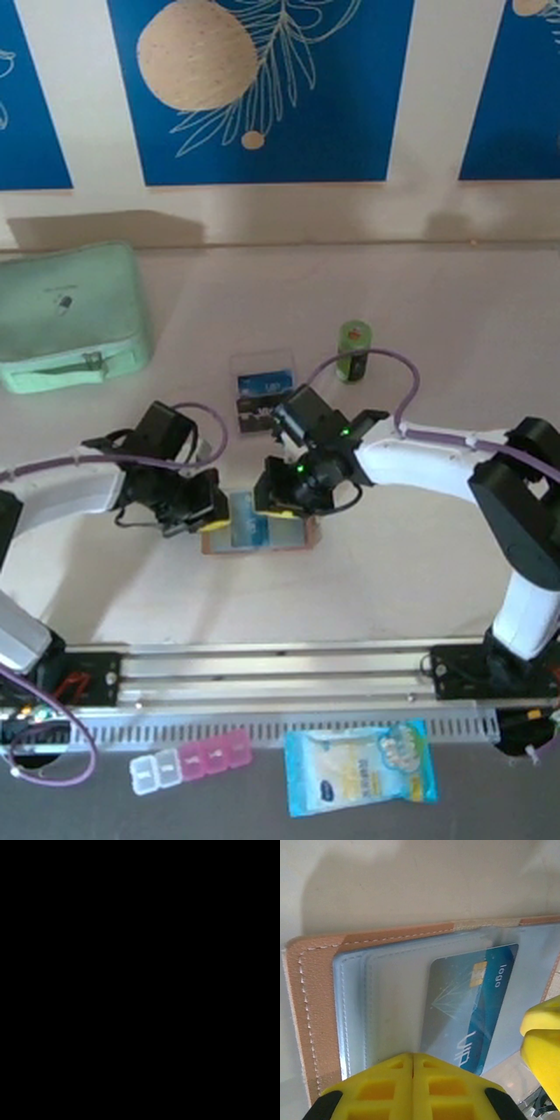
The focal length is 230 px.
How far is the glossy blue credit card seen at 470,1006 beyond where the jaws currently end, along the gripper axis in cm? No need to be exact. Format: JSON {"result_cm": 2}
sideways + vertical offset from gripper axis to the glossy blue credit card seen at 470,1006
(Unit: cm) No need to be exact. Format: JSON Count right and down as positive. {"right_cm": 3, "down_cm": -1}
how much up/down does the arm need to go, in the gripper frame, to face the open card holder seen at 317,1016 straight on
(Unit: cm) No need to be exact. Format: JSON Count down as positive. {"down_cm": -3}
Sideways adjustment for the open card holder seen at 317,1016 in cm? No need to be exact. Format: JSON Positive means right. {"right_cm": -3}
